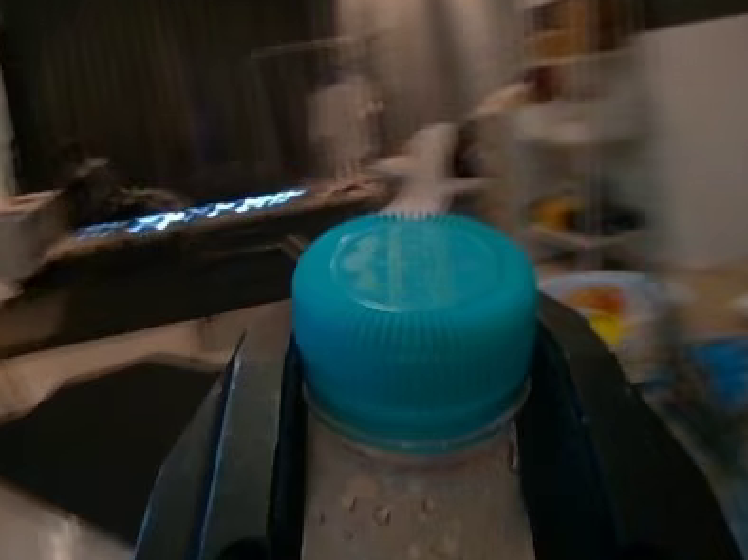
Operator: How much jaw opening does the teal ribbed cap require? Answer in inches. Just the number.
Robot: 1.0
Operator: What distance is the teal ribbed cap from the camera at? Answer in inches. Just the number.
Robot: 3.0
